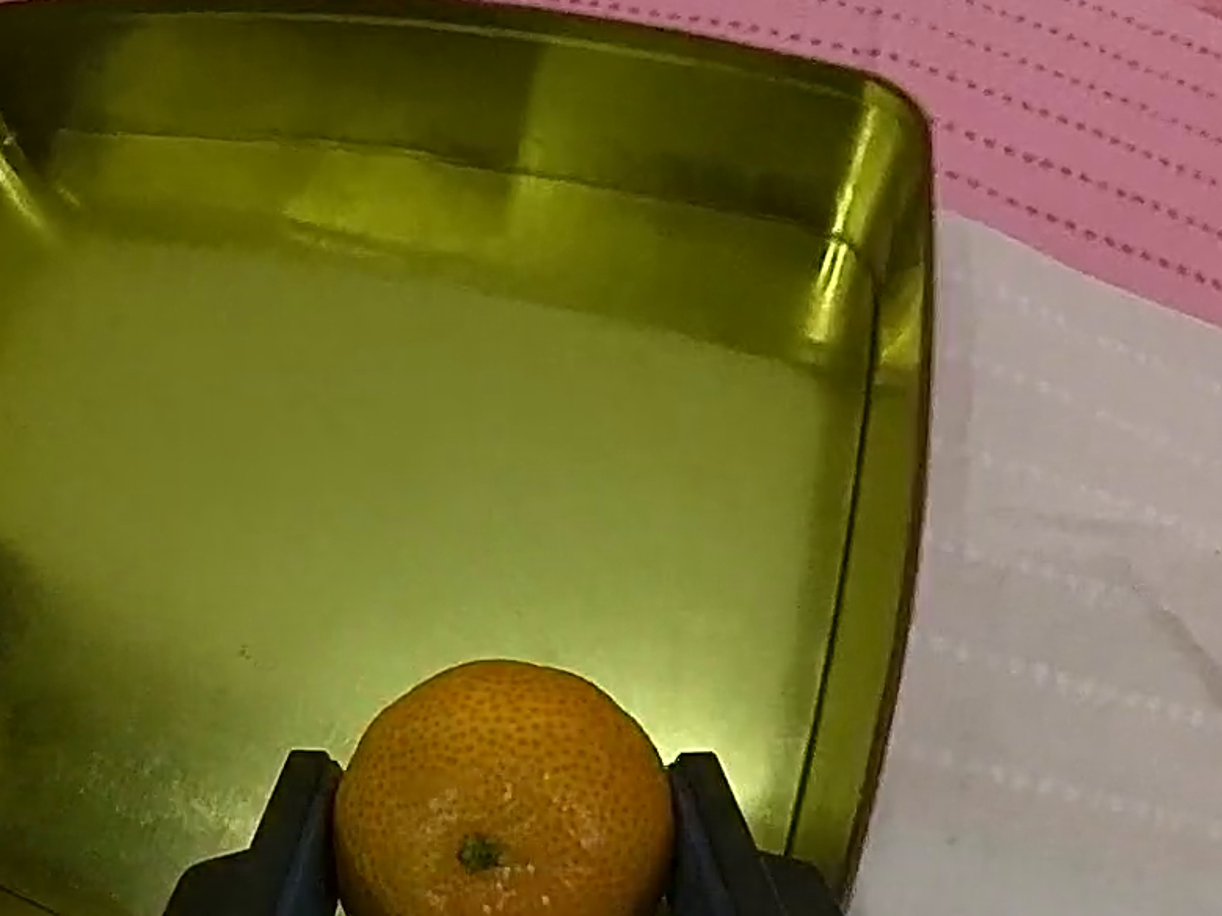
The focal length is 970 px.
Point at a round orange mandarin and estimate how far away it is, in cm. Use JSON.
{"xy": [501, 830], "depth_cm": 9.6}
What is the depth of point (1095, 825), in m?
0.144
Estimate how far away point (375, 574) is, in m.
0.174
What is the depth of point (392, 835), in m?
0.098
